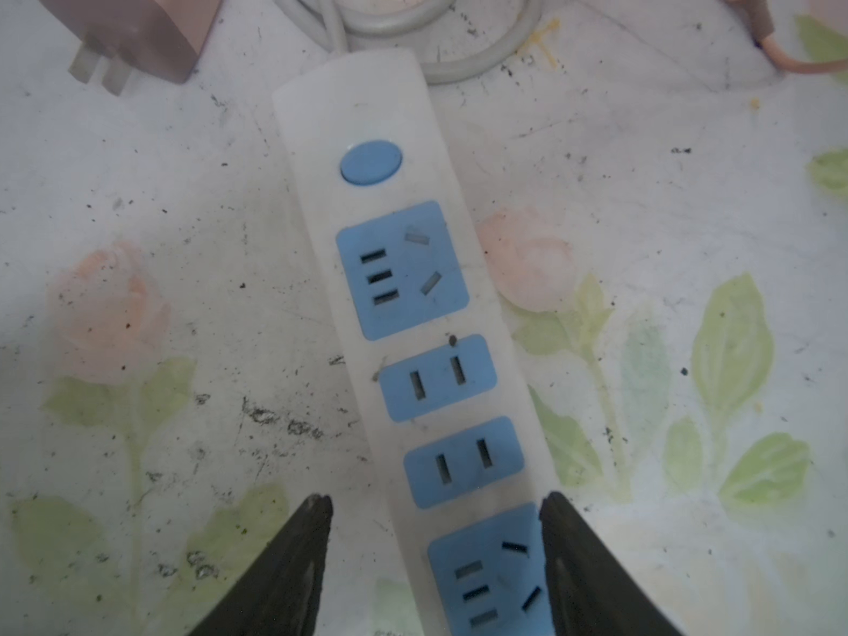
[request] If I stand where the camera is, which way do I move my hand to go from the brown two-pin adapter to the white power strip, right or left?
[reply] right
[request] After turning the image 90 degrees clockwise, is the white power strip above or below the brown two-pin adapter?
[reply] below
[request] Viewing this photo on a small screen that starts at the top and scrolls down, which of the brown two-pin adapter or the white power strip comes into view first?
[reply] the brown two-pin adapter
